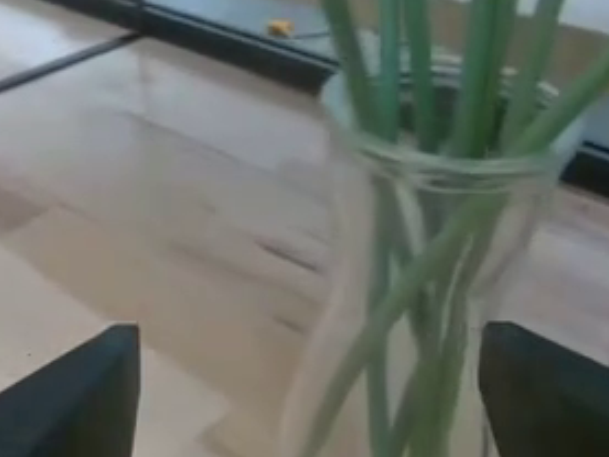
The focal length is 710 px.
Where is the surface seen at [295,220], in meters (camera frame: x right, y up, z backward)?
(-0.005, 0.004, -0.346)

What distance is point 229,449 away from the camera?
236 millimetres

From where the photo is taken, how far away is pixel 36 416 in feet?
0.235

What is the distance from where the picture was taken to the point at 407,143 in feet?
0.417

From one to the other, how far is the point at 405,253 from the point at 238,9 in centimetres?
43.1

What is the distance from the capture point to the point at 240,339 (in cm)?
27.8

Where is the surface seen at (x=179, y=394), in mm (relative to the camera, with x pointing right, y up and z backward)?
(-45, -60, -254)

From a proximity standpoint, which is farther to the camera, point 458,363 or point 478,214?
point 458,363

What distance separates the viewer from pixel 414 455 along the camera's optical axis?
6.47 inches

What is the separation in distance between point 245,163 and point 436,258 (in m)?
0.270

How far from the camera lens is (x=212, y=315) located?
0.289 metres

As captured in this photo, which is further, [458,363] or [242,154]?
[242,154]

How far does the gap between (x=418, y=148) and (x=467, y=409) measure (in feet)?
0.217

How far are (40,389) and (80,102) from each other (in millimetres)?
391

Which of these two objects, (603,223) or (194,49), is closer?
(603,223)

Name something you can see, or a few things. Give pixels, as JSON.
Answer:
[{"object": "clear glass vase", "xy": [405, 357]}]

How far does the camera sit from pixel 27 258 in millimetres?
311

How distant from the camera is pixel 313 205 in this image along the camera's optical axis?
35.8cm
